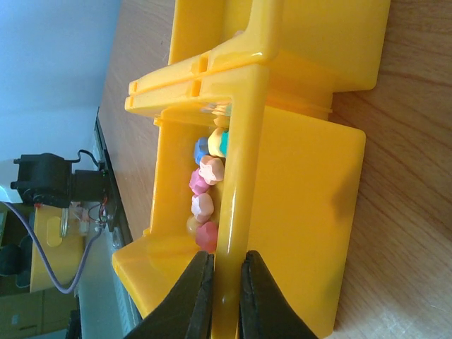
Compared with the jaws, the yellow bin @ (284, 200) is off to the right.
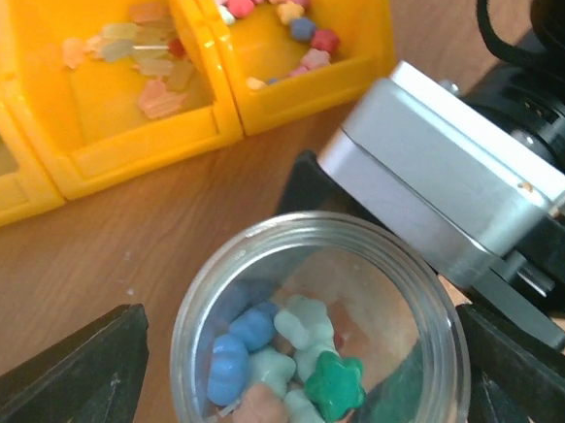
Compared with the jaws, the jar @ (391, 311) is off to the right.
